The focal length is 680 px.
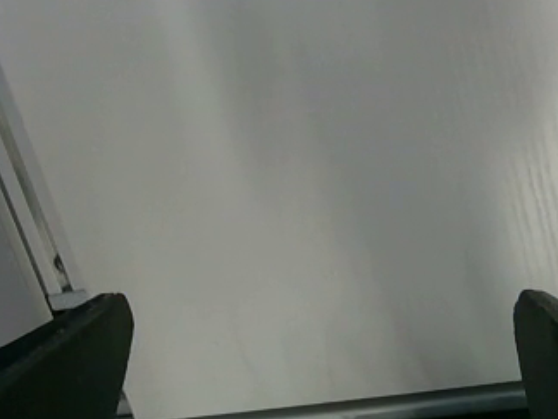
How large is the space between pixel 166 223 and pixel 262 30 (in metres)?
0.115

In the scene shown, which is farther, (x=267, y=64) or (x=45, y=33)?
(x=45, y=33)

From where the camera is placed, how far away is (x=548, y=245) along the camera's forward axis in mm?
310

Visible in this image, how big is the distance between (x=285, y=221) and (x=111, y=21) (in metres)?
0.131

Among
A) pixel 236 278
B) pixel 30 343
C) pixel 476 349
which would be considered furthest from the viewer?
pixel 236 278

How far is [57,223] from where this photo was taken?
39.1 centimetres

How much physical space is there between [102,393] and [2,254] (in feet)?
1.091

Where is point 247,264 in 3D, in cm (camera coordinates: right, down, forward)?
(-1.6, 2.9, 35.8)

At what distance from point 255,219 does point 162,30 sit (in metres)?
0.104

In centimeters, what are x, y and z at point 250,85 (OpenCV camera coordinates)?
(-1.3, -6.0, 32.8)

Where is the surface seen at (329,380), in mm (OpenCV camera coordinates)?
(28, 93, 366)

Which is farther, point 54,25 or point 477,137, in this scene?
point 54,25

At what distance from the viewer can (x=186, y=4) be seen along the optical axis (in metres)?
0.325

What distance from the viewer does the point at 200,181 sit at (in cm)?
35.1

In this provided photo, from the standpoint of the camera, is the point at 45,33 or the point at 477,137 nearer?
the point at 477,137

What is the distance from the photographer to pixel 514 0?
0.930 ft

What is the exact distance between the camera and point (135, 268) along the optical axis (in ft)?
1.242

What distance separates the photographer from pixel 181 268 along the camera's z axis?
37.0 centimetres

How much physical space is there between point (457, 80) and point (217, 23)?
0.116 metres

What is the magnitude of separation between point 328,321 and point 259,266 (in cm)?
4.7

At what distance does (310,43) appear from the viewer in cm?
31.4

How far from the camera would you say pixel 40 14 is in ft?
1.143

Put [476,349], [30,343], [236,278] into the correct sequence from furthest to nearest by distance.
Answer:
1. [236,278]
2. [476,349]
3. [30,343]
